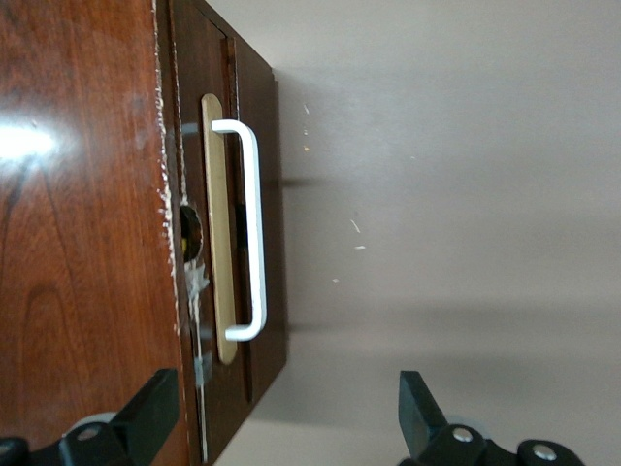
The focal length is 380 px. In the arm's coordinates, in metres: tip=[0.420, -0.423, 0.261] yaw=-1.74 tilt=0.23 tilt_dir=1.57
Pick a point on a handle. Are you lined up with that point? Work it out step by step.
Handle: pixel (254, 234)
Where the gripper would land: (358, 262)
Gap right in the image ~ -0.057 m
Gap up in the image ~ 0.050 m
Image right, in the arm's axes = (cos(yaw), sin(yaw)) = (cos(-1.74), sin(-1.74)) = (-0.168, -0.986)
Image up, in the arm's axes = (-sin(yaw), cos(yaw)) = (0.986, -0.168)
Move = gap right * image right + gap up * image up = -0.057 * (-0.168, -0.986) + 0.050 * (0.986, -0.168) = (0.059, 0.048) m
New position = tip + move = (0.420, -0.423) + (0.059, 0.048) = (0.479, -0.375) m
Distance to move = sqrt(0.059**2 + 0.048**2) = 0.076 m
Lined up (within 0.02 m)? 0.076 >= 0.02, so no
